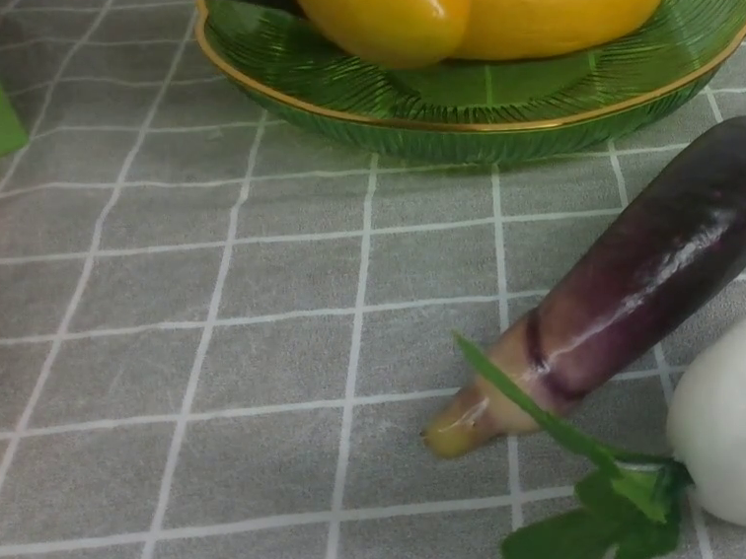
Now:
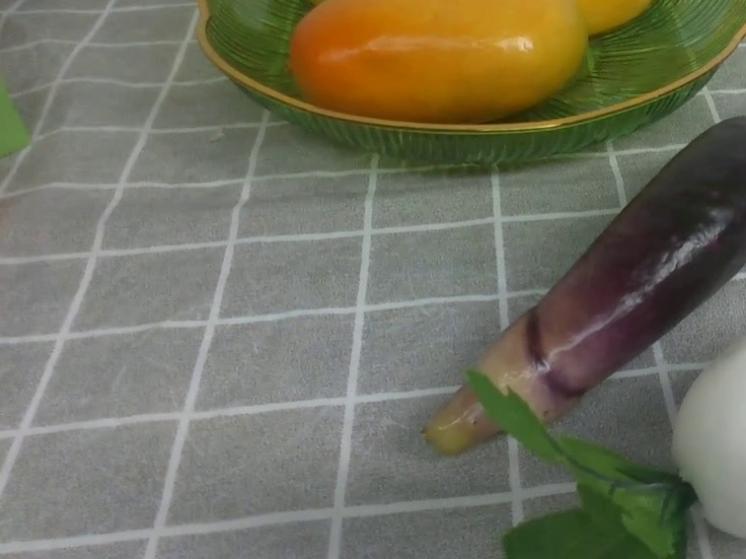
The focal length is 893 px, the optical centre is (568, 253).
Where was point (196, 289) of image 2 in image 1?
[194, 290]
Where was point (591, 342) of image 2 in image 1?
[592, 344]
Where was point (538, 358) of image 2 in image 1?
[538, 360]
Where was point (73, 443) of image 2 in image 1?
[69, 445]
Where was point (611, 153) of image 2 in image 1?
[612, 152]
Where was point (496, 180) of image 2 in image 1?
[497, 180]
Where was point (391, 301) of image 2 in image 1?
[390, 302]
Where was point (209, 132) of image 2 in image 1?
[208, 131]
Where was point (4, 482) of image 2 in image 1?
[0, 485]
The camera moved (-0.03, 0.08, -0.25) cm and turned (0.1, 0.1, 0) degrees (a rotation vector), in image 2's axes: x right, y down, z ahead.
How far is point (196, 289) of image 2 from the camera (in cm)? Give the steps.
Match in image 1: (194, 290)
Lens distortion: small
Corrected for the turn = (194, 290) rotated by (-0.1, -0.1, 0) degrees = (192, 292)
Disparity in x = 192 - 196 = -4 px, too small to triangulate
Estimated depth ≈ 31.4 cm
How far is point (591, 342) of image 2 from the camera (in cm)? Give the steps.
Match in image 1: (592, 344)
Lens distortion: small
Corrected for the turn = (592, 344) rotated by (-0.1, -0.1, 0) degrees = (590, 346)
Disparity in y = 346 - 342 = 4 px, too small to triangulate
Estimated depth ≈ 26.0 cm
